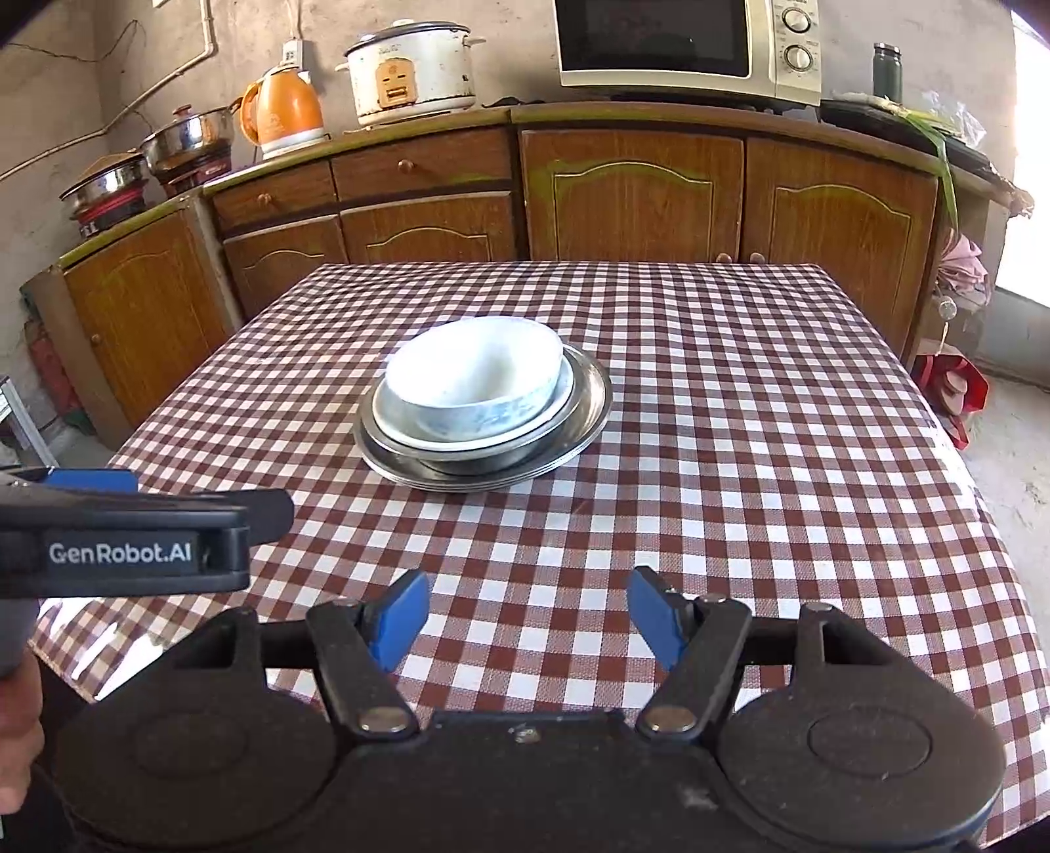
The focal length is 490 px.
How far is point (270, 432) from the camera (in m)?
0.450
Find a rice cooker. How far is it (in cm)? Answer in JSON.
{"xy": [410, 69], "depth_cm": 73.0}
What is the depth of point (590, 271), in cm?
66.6
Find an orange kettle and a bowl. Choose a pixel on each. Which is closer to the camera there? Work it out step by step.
Orange kettle: pixel (282, 119), depth ~ 83.4 cm
Bowl: pixel (472, 356), depth ~ 39.9 cm
Depths: 39.9 < 83.4
Answer: bowl
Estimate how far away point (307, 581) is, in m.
0.311
